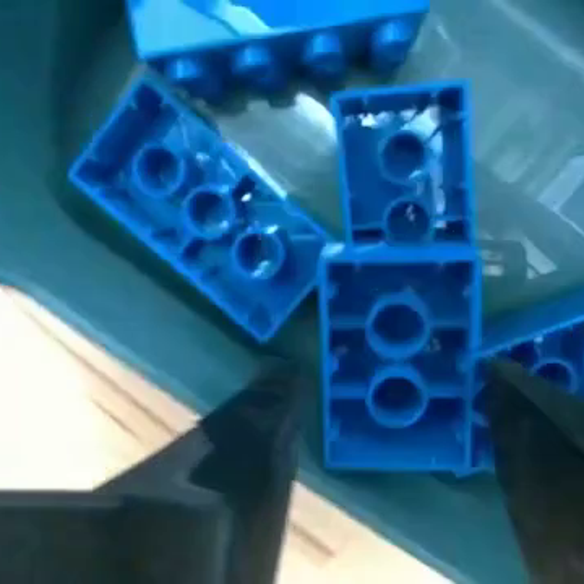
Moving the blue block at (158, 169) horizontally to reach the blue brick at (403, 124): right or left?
right

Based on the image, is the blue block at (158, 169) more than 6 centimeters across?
no

